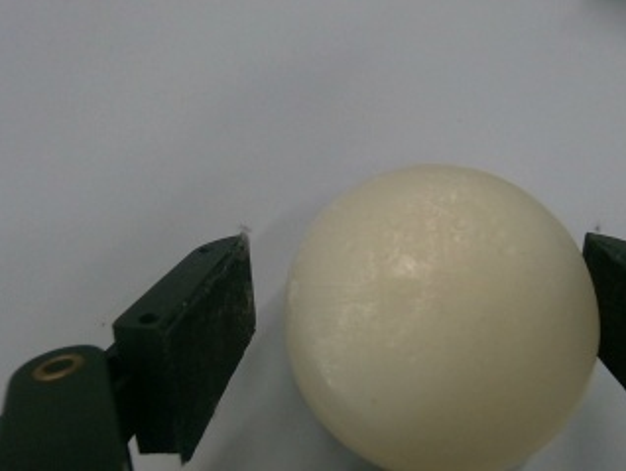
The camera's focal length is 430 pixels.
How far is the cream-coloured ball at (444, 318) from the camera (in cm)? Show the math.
Physical size: about 5.8 cm
Endpoints: (286, 318), (597, 318)
Size in the image = 597 - 286 = 311 px
Depth = focal length * physical size / size in the image = 430 * 5.8 / 311 = 8.0 cm
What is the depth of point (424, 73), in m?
0.152
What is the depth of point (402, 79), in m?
0.151
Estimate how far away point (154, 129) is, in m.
0.142
